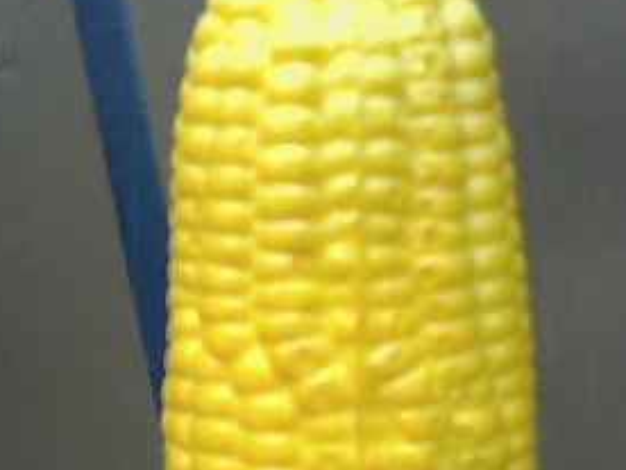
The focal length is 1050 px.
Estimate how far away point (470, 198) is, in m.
0.114
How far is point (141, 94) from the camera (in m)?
0.201
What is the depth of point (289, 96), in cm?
11.0
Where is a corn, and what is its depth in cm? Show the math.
Pixel: (350, 414)
Edges: (171, 295), (525, 295)
Size in the image = 525 − 171 = 354 px
Physical size ≈ 4.2 cm
Depth = focal length × physical size ÷ size in the image = 1050 × 4.2 ÷ 354 = 12.5 cm
